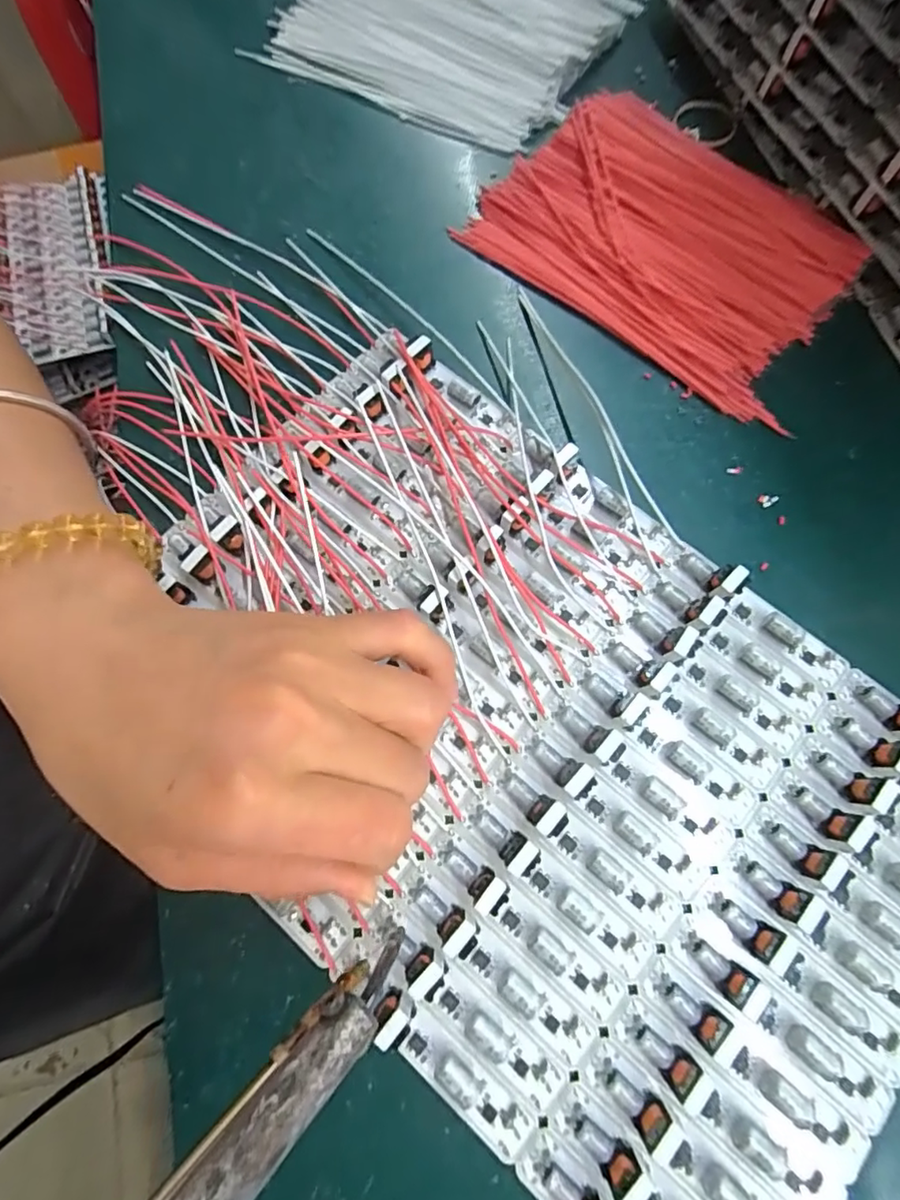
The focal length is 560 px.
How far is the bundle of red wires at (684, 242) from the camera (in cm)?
25.0
